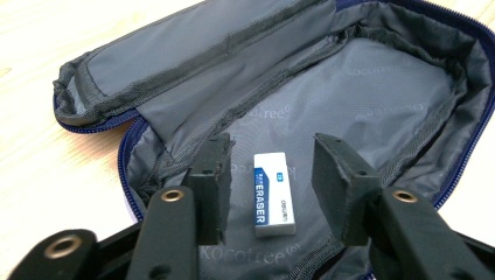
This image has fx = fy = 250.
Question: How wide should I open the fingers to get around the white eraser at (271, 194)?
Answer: 1.7 cm

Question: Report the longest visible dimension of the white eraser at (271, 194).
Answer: 4.2 cm

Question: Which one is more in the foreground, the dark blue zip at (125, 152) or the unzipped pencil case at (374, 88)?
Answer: The dark blue zip

